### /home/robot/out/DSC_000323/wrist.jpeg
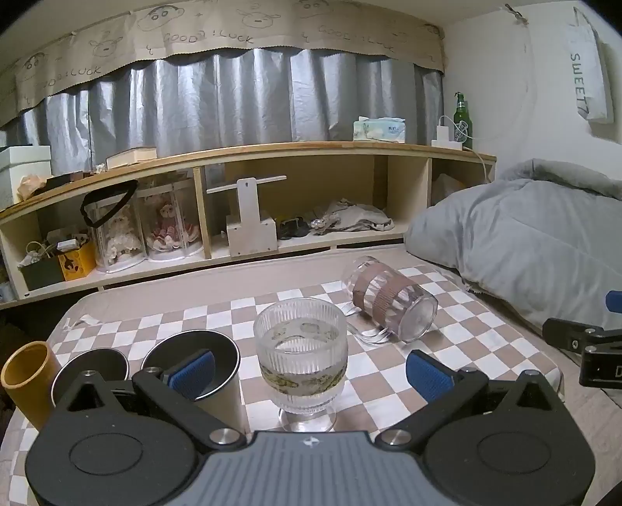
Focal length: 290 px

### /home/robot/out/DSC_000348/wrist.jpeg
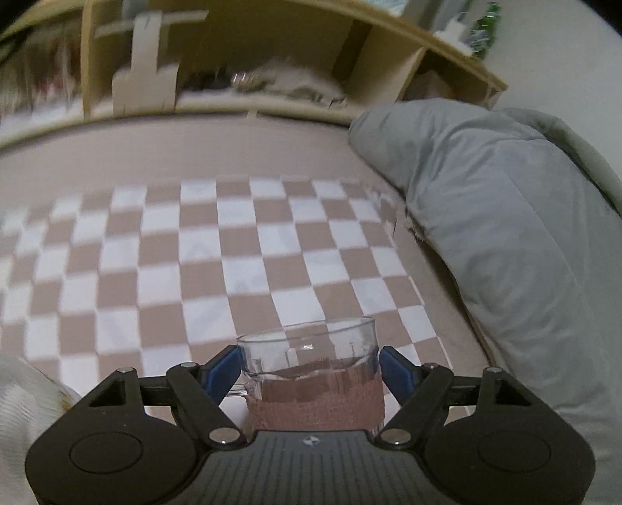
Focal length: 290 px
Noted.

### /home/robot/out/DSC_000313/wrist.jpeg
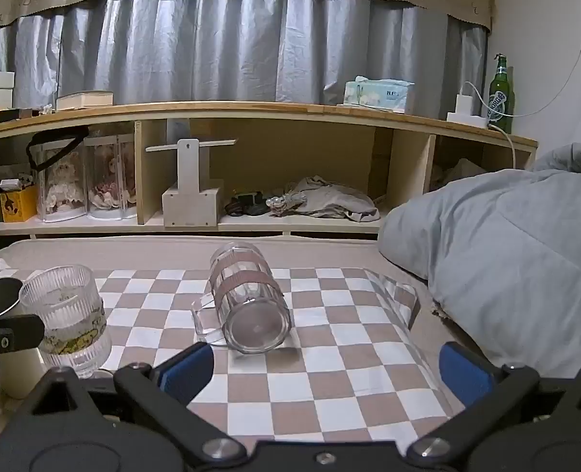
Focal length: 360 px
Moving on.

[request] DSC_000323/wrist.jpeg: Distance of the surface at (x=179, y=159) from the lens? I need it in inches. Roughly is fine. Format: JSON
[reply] {"result_in": 24}
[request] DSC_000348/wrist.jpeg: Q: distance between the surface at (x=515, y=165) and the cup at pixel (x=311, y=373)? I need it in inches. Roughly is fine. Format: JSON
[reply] {"result_in": 18}
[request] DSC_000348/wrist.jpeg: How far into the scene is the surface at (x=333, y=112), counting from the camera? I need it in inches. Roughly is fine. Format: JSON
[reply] {"result_in": 23}
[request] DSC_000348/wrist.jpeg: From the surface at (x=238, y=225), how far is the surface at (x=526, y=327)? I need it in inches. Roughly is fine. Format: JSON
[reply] {"result_in": 15}
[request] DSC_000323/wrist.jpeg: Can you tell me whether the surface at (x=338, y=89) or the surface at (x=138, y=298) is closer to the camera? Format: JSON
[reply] {"result": "surface at (x=138, y=298)"}
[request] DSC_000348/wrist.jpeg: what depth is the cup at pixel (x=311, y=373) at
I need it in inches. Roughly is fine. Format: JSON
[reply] {"result_in": 5}
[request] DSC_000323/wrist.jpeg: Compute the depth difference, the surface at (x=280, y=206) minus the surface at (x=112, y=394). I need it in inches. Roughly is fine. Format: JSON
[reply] {"result_in": 35}
